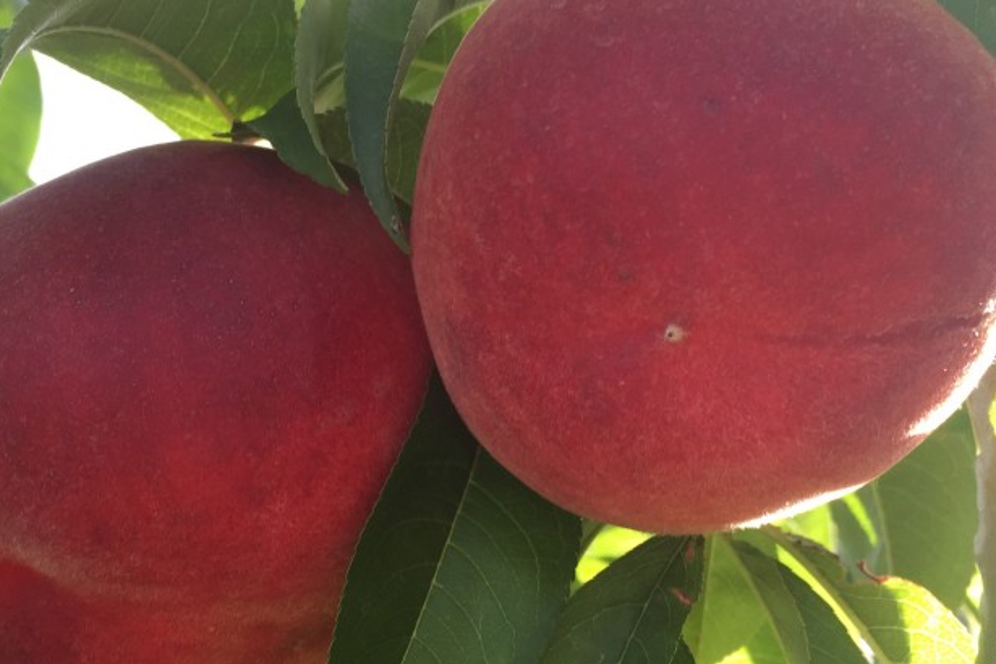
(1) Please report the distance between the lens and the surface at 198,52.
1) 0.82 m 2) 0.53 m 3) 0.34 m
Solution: 3) 0.34 m
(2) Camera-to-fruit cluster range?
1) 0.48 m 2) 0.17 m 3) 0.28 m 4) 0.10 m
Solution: 3) 0.28 m
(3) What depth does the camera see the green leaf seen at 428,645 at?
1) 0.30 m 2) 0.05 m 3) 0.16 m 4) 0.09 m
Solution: 1) 0.30 m
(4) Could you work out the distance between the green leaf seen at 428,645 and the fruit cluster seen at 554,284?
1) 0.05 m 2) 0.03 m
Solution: 1) 0.05 m
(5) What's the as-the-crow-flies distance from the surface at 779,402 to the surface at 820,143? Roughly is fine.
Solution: 0.03 m
